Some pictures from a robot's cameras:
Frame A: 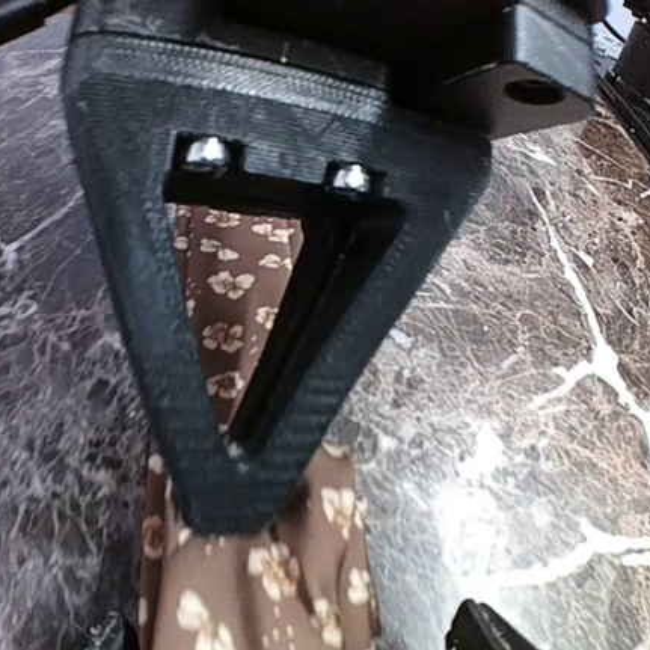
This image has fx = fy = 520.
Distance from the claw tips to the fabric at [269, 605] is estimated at 1.6cm.
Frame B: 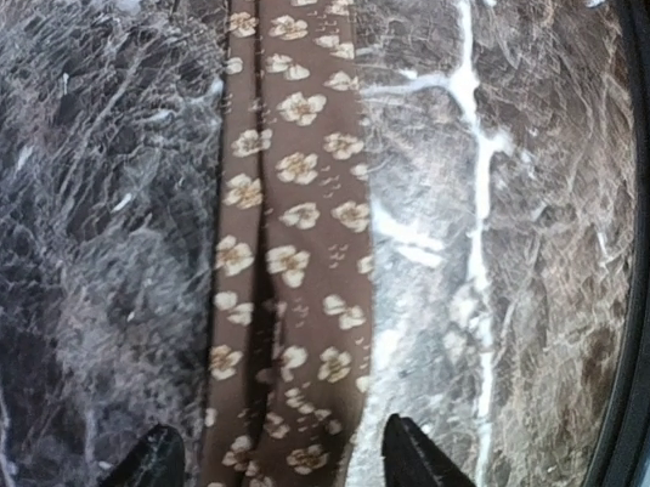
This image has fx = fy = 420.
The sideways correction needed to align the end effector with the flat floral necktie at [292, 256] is 0.3cm right.
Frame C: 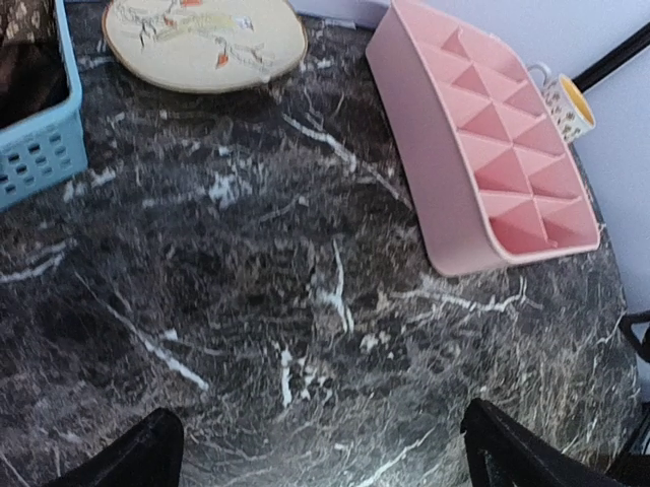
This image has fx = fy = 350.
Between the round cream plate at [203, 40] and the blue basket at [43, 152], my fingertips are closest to the blue basket.
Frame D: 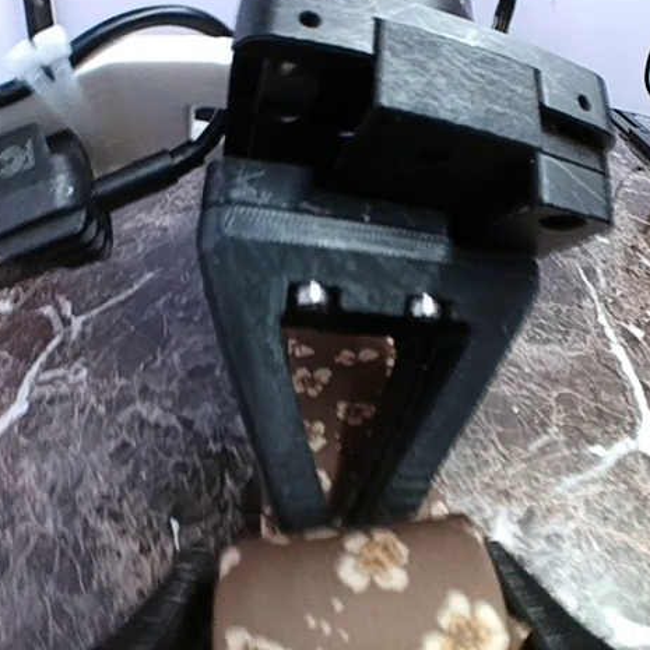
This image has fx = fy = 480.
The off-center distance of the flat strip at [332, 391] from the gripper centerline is 0.4cm left.
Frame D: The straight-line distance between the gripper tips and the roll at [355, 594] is 3.7cm.
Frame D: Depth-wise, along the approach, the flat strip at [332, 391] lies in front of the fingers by 5.7cm.
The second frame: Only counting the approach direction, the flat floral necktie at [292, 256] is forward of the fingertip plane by 4.8cm.
